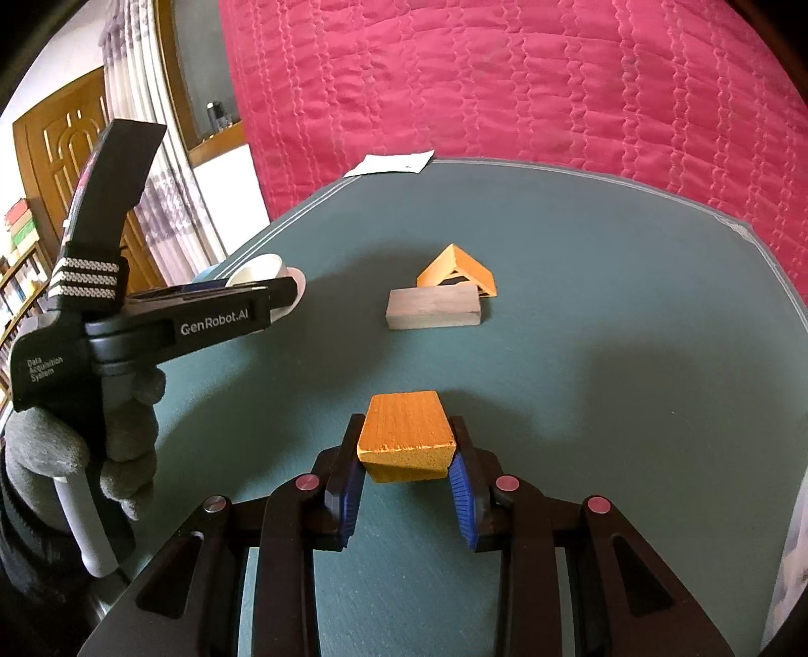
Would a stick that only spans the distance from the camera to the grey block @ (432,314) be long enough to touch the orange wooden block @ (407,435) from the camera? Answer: Yes.
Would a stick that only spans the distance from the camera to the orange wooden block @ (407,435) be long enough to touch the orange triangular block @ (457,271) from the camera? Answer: No.
